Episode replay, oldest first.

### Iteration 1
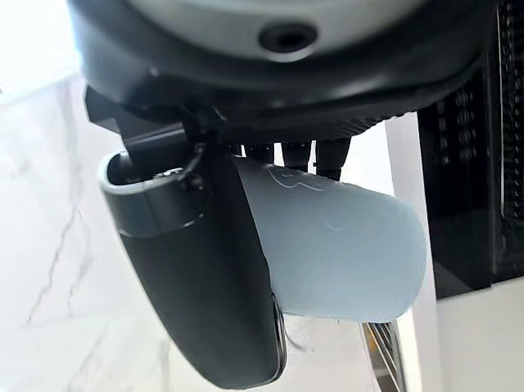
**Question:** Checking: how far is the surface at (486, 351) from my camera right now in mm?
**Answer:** The surface at (486, 351) sits about 418 millimetres away.

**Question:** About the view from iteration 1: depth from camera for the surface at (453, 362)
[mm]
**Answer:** Somewhere near 425 millimetres.


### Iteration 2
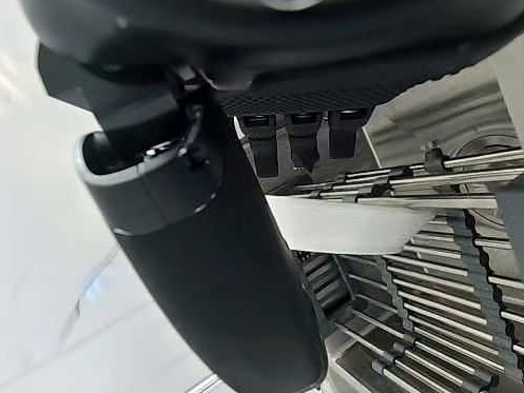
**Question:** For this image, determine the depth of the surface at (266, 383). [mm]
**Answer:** That's 76 millimetres.

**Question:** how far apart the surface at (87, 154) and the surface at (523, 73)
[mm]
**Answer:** Looks like 121 millimetres.

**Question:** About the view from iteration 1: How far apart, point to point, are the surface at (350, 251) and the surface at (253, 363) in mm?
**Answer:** About 53 millimetres.

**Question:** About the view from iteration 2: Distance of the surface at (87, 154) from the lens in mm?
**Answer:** It's roughly 51 millimetres from the lens.

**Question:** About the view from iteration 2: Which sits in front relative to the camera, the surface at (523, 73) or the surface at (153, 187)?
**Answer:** That's the surface at (153, 187).

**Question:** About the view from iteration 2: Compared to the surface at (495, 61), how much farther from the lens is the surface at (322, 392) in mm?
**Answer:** Around 449 millimetres deeper.

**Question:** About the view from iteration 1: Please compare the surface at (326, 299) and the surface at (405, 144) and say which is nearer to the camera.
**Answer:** The surface at (326, 299) is the nearer one.

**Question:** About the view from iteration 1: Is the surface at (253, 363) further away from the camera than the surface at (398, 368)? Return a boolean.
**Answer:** false

